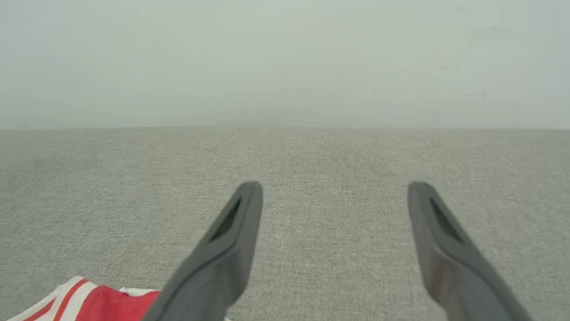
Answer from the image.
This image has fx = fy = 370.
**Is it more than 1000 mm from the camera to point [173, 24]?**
no

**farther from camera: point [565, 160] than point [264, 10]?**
no

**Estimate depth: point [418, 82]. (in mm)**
540

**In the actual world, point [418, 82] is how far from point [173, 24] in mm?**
380

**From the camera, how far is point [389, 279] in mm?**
232

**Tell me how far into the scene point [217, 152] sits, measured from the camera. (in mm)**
401

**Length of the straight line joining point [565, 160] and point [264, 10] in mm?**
426

